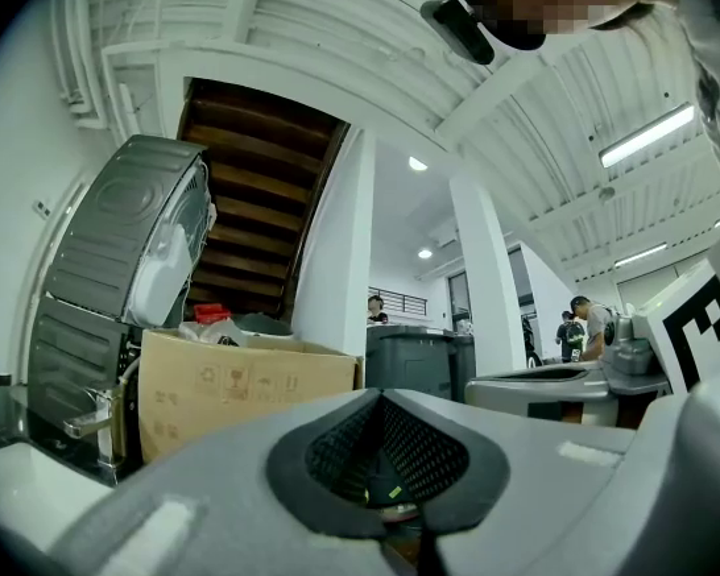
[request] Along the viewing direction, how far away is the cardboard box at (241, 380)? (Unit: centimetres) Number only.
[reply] 36.3
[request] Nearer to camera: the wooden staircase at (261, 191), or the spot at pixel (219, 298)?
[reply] wooden staircase at (261, 191)
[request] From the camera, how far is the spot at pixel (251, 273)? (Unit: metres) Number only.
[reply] 1.998
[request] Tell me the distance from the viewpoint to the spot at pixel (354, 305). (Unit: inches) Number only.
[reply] 30.6
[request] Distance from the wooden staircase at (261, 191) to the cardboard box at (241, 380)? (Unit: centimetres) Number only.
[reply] 159.1
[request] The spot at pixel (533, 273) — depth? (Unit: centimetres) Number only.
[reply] 458.6
